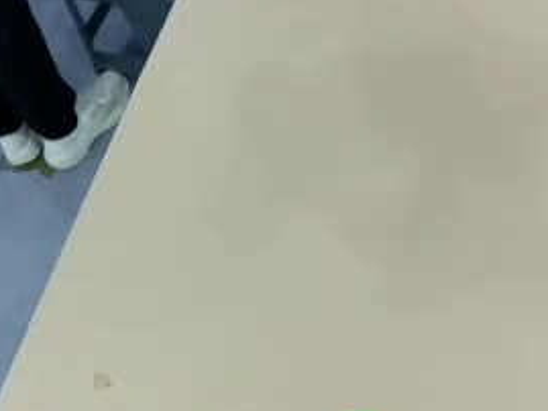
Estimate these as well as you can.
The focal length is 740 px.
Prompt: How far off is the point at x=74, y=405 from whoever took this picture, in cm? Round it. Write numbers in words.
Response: sixty-seven centimetres

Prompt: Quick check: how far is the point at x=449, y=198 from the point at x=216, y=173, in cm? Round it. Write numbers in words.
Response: twenty-three centimetres

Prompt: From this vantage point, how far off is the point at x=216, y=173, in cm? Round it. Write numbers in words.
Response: seventy-five centimetres

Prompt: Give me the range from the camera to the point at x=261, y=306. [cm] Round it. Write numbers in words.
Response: sixty-eight centimetres

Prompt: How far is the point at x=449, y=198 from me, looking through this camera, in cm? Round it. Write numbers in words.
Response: sixty-nine centimetres

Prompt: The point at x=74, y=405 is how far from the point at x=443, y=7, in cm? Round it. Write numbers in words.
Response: fifty-seven centimetres

